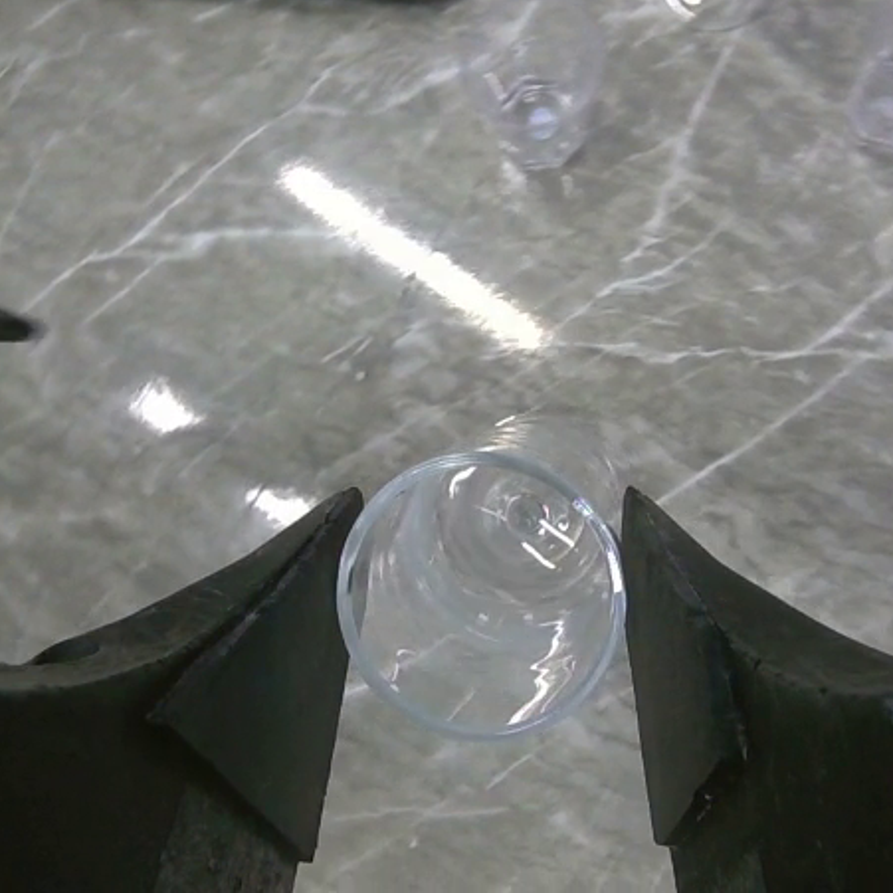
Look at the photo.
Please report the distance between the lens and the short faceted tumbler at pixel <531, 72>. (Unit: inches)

It's roughly 16.6 inches from the lens.

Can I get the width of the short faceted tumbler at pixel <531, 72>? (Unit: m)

Somewhere near 0.077 metres.

